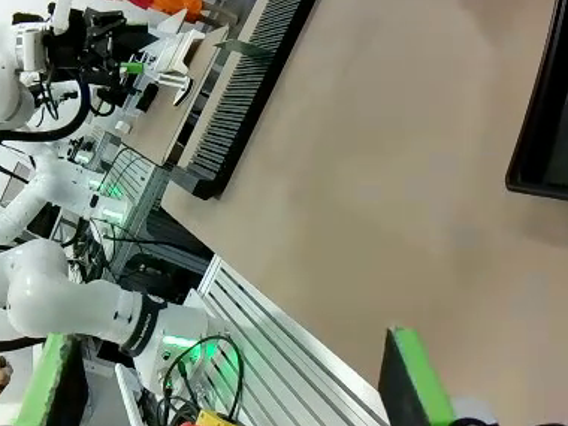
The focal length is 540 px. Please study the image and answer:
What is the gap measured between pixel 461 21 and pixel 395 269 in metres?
0.27

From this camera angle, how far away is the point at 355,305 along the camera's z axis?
1.694 feet

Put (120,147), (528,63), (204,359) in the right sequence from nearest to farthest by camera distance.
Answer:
(528,63), (204,359), (120,147)

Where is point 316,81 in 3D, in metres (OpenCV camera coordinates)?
(0.050, -0.193, 0.780)

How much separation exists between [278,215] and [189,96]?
1456 millimetres

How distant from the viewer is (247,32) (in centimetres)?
116.1

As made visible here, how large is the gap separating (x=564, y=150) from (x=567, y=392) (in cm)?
16.8

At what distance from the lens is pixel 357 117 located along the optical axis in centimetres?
64.7

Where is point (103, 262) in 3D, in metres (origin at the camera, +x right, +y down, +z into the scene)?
(-0.726, 0.205, 2.095)

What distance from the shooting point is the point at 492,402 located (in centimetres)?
34.6

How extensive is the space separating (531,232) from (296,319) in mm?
289

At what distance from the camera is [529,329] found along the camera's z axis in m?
0.34

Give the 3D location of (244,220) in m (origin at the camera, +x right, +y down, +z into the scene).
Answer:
(-0.058, 0.011, 0.796)

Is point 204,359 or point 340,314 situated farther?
point 204,359

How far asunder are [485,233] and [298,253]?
0.27m

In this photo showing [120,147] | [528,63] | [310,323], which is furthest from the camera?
[120,147]

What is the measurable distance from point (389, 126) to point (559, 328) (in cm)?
31.9

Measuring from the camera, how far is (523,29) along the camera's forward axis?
452 millimetres

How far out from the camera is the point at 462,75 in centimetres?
50.8

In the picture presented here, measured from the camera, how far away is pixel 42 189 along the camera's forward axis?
188.0cm

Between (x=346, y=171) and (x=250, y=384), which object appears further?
(x=250, y=384)

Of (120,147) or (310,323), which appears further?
(120,147)

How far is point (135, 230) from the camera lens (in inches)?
80.47
